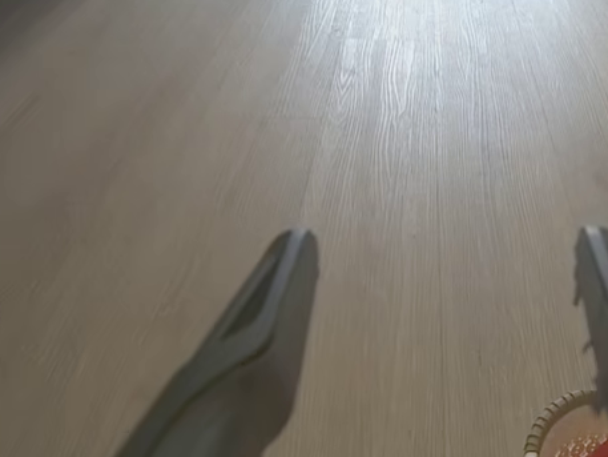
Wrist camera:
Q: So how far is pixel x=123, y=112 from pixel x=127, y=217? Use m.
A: From pixel x=123, y=112 to pixel x=127, y=217 it is 0.280 m.
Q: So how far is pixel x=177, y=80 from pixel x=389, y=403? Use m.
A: From pixel x=177, y=80 to pixel x=389, y=403 it is 0.754 m.
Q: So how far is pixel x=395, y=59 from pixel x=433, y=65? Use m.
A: From pixel x=395, y=59 to pixel x=433, y=65 it is 0.076 m.
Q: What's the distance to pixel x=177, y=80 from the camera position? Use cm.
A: Looking through the camera, pixel x=177, y=80 is about 120.1 cm away.
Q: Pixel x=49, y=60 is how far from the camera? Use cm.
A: The camera is separated from pixel x=49, y=60 by 129.8 cm.
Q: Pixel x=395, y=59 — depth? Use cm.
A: In this image, the depth of pixel x=395, y=59 is roughly 121.1 cm.
